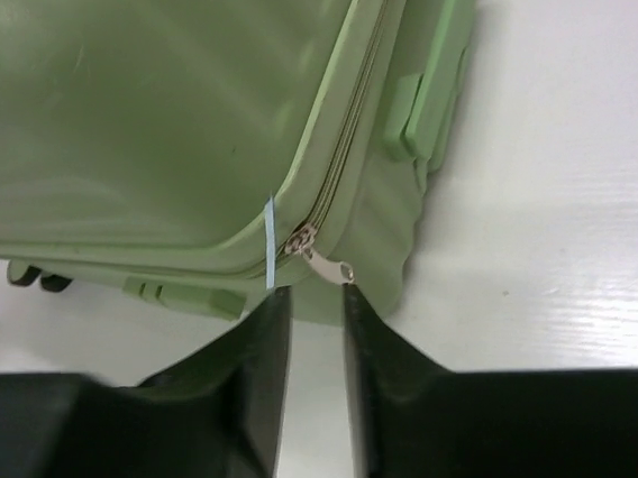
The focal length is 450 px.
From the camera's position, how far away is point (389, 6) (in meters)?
0.208

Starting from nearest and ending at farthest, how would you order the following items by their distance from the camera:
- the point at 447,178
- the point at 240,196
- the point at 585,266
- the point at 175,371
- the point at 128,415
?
the point at 128,415 < the point at 175,371 < the point at 240,196 < the point at 585,266 < the point at 447,178

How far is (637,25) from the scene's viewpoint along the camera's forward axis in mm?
279

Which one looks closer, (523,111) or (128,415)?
(128,415)

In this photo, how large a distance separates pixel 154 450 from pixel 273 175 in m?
0.116

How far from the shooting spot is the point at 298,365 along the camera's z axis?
11.73 inches

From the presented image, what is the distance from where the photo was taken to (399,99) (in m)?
0.224

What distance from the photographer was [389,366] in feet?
0.264

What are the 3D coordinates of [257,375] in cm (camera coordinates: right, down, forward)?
(-1.3, 2.8, 9.2)

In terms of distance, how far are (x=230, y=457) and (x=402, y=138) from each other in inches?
7.03

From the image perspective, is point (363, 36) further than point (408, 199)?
No

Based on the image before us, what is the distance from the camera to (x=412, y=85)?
224 mm

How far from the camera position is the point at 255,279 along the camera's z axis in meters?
0.185

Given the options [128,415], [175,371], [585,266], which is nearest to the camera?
[128,415]

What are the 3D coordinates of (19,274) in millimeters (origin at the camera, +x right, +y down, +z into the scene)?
(-344, 41, 516)

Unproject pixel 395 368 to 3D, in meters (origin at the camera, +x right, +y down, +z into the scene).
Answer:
(0.014, 0.023, 0.079)

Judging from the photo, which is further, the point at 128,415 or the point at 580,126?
the point at 580,126

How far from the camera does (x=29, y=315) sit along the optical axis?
0.523 meters

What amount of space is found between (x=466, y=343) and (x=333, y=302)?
8.3cm

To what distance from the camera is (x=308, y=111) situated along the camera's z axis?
0.168 metres

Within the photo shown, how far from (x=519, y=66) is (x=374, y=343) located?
0.296 meters

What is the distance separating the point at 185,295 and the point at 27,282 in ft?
1.255

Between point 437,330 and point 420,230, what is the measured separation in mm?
69
